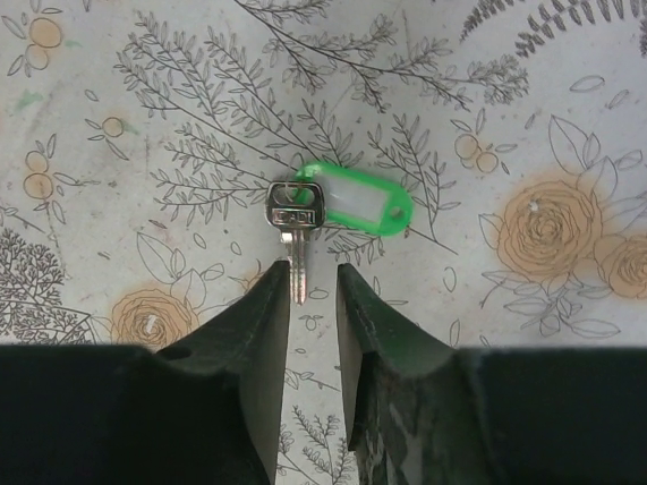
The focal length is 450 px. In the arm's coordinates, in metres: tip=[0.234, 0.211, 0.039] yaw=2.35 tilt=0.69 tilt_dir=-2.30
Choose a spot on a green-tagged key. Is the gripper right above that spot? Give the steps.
Green-tagged key: pixel (364, 202)
Going straight down, the gripper lands at: (318, 248)
Error right in the image ~ 0.019 m
Error up in the image ~ 0.019 m
Image right, in the arm's axes = (cos(yaw), sin(yaw)) = (cos(2.35), sin(2.35)) = (-0.703, 0.711)
Image up, in the arm's axes = (-sin(yaw), cos(yaw)) = (-0.711, -0.703)
Move = error right * image right + error up * image up = 0.019 * (-0.703, 0.711) + 0.019 * (-0.711, -0.703) = (-0.027, 0.000) m
Target = tip + move = (0.234, 0.211) + (-0.027, 0.000) = (0.207, 0.211) m
Distance to move = sqrt((-0.027)**2 + 0.000**2) = 0.027 m
Lined up (within 0.02 m)? 0.027 >= 0.02, so no
